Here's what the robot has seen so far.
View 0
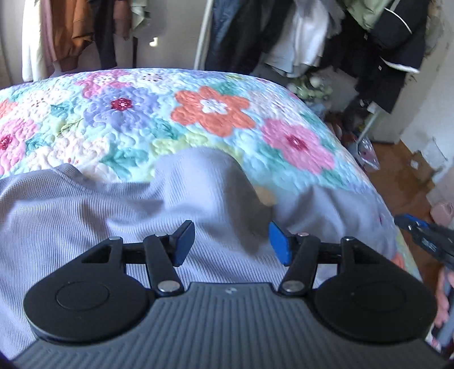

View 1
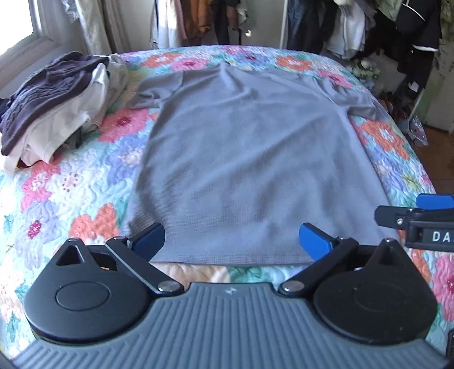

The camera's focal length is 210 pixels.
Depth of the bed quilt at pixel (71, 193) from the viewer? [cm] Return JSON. {"estimate_cm": 35.5}
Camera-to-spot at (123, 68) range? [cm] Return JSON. {"estimate_cm": 60.0}
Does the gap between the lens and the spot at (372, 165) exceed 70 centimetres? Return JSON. {"estimate": false}
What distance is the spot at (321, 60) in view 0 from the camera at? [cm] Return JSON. {"estimate_cm": 90.7}
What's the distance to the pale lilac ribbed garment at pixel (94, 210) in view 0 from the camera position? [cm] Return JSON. {"estimate_cm": 19.6}
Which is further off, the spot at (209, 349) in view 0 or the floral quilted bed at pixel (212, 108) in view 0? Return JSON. {"estimate": "floral quilted bed at pixel (212, 108) in view 0"}
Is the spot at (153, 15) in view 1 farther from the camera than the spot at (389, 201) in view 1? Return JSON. {"estimate": true}
